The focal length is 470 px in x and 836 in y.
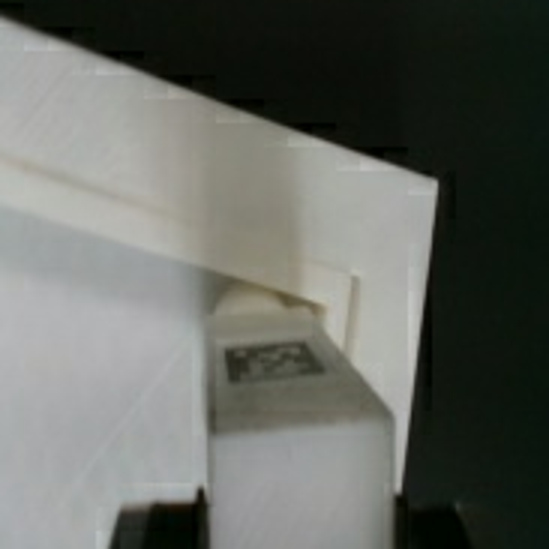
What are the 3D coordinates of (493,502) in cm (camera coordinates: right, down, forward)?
(8.3, 4.9, 18.2)

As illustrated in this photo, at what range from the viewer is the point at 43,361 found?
16.0 cm

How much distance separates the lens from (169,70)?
158 millimetres

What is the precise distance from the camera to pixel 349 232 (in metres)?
0.140

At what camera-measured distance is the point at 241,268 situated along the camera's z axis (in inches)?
5.44

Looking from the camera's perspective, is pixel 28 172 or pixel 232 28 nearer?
pixel 28 172

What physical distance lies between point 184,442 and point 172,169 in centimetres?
6.0

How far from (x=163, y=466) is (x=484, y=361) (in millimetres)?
119

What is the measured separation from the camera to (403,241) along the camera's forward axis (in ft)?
0.465

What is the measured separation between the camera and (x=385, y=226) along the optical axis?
0.141 meters

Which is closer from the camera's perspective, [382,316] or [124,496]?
[382,316]

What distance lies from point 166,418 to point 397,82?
104mm

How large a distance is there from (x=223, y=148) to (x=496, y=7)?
0.336ft

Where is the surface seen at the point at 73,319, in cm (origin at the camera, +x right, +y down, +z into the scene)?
(-6.8, 0.9, 15.9)

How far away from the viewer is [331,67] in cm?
16.3

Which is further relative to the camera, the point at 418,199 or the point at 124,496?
the point at 124,496

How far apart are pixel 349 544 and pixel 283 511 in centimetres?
1.1

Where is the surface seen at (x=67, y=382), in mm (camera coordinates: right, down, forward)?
(-71, 21, 161)

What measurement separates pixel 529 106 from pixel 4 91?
0.169 metres

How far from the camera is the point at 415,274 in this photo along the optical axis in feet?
0.468

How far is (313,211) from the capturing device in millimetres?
138
